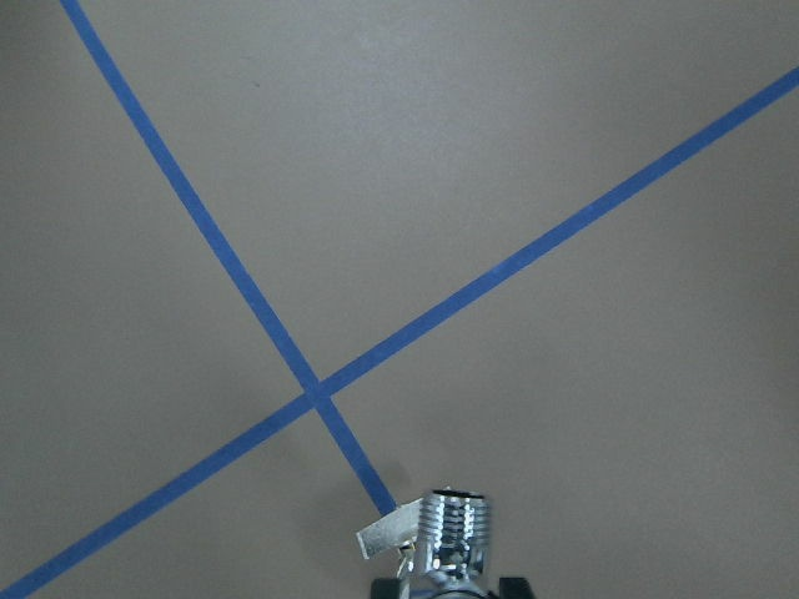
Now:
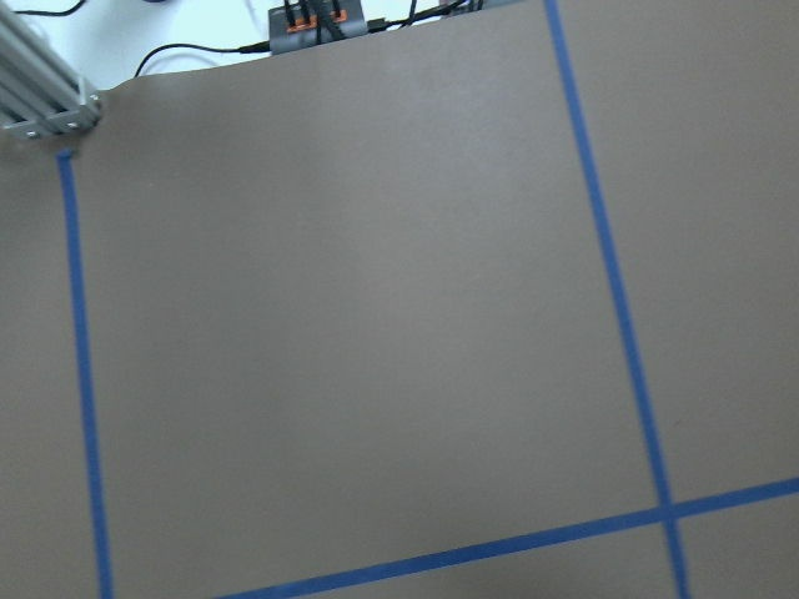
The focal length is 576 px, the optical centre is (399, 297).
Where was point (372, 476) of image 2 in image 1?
[566, 103]
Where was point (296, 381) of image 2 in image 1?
[436, 50]
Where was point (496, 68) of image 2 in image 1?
out of view
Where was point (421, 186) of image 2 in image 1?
out of view
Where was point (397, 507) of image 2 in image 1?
[609, 121]
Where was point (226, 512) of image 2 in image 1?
[428, 206]
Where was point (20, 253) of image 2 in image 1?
[65, 57]
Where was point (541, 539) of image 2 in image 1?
[772, 88]
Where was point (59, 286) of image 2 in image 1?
[125, 69]
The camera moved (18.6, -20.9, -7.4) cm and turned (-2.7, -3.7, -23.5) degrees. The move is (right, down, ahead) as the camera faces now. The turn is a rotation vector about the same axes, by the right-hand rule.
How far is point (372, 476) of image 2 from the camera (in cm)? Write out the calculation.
Same point in image 1: (566, 103)
Lens distortion: small
Corrected for the turn = (566, 103) rotated by (2.7, 3.7, 23.5) degrees = (681, 162)
Shift in y = 162 - 476 = -314 px
Pixels from centre = 162 - 297 = -135 px
Depth = (focal length · move down - pixels from centre · move ahead) / shift = (576 · (-20.9) - (-135) · (-7.4)) / (-314) = (-12038.4 - 999) / (-314) = -13037.4 / (-314) = 41.5 cm
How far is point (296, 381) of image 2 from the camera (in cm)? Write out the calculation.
Same point in image 1: (436, 50)
Lens distortion: small
Corrected for the turn = (436, 50) rotated by (2.7, 3.7, 23.5) degrees = (578, 59)
Shift in y = 59 - 381 = -322 px
Pixels from centre = 59 - 297 = -238 px
Depth = (focal length · move down - pixels from centre · move ahead) / shift = (576 · (-20.9) - (-238) · (-7.4)) / (-322) = (-12038.4 - 1761.2) / (-322) = -13799.6 / (-322) = 42.9 cm
